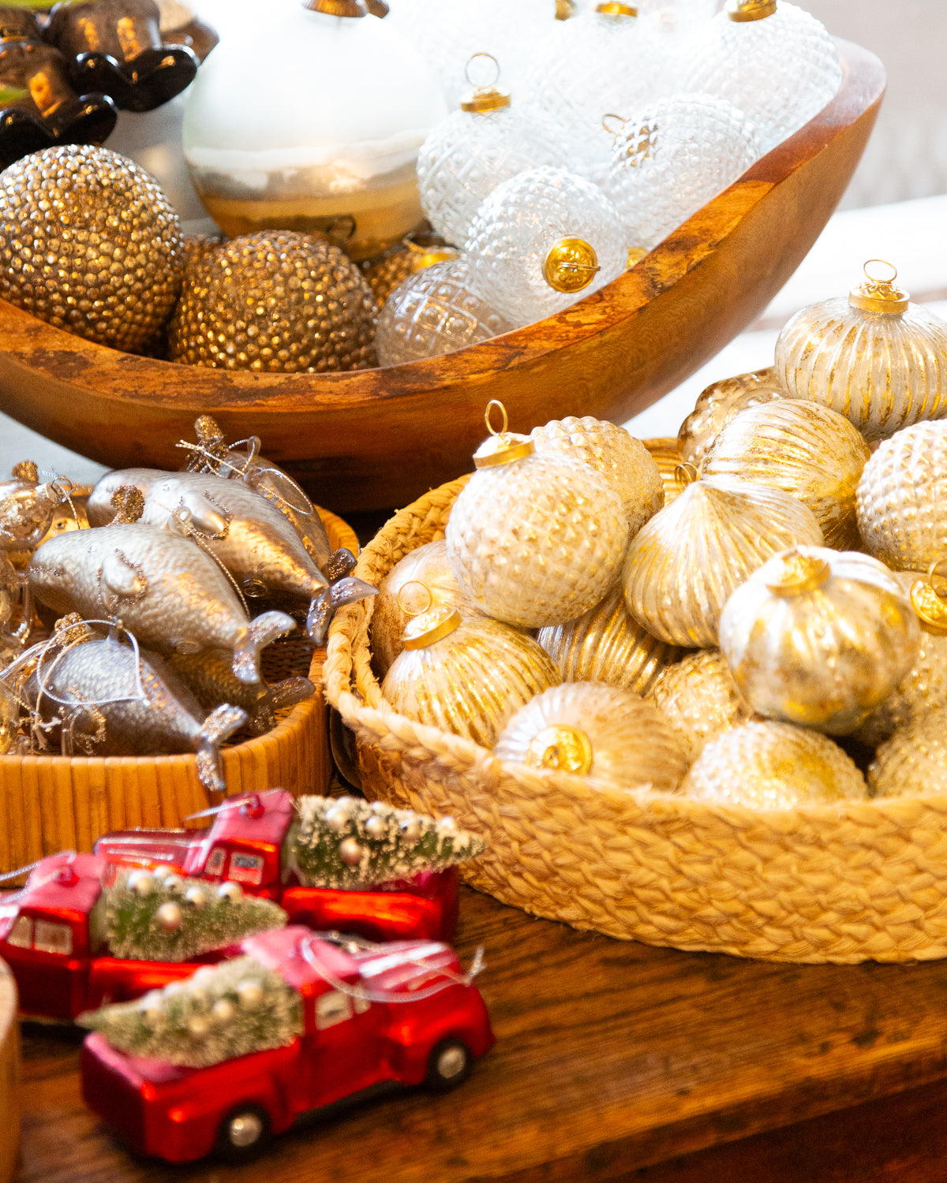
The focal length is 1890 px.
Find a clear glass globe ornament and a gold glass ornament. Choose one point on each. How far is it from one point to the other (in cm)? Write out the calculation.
Clear glass globe ornament: pixel (482, 151), depth ≈ 97.3 cm
Gold glass ornament: pixel (535, 532), depth ≈ 72.2 cm
Gap across the image ≈ 20.6 cm
Depth gap = 97.3 - 72.2 = 25.1 cm
Distance = √(gap across the image² + depth gap²) = √(20.6² + 25.1²) = 32.5 cm
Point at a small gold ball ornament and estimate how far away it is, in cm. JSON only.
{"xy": [275, 307], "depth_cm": 92.6}
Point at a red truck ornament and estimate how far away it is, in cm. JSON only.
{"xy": [316, 1061], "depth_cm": 60.3}
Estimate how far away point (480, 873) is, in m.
0.721
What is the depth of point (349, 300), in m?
0.949
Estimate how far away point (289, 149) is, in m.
0.993
